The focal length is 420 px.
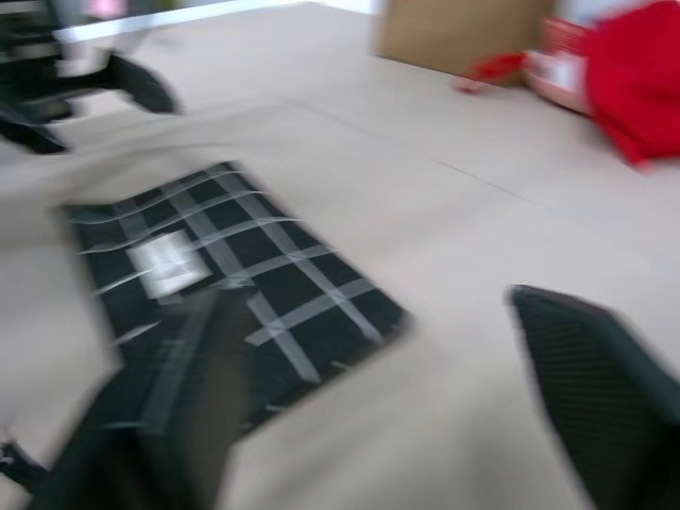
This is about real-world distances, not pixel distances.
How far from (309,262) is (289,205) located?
0.082 m

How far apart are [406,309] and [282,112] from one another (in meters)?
0.298

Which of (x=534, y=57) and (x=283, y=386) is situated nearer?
(x=283, y=386)

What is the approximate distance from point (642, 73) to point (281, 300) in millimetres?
388

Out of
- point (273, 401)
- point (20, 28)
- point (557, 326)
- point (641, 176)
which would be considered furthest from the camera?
point (641, 176)

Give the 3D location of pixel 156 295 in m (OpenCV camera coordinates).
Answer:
(-0.094, 0.022, 0.222)

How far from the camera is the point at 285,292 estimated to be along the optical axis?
0.219 m

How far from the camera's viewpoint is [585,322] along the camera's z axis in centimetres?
7.3

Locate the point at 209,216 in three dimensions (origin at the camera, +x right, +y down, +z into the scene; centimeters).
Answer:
(-8.1, -2.5, 27.5)

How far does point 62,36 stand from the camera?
0.261 meters

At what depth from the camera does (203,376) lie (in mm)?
63

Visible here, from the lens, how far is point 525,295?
9.7 centimetres

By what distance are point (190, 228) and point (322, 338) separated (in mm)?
121

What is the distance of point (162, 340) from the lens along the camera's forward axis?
0.220 feet

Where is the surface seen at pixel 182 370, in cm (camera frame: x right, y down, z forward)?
(-2.2, 1.7, 6.1)

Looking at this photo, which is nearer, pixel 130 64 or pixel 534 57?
pixel 130 64

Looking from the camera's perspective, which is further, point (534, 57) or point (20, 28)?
point (534, 57)

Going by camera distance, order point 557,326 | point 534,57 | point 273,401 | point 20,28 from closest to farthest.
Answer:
point 557,326, point 273,401, point 20,28, point 534,57

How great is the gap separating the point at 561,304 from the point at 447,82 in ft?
1.666

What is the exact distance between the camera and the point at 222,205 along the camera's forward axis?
28.5 centimetres

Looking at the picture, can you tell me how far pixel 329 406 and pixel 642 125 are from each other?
0.372 m

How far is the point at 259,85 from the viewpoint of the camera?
50.1cm

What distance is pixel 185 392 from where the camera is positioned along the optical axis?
0.193 ft
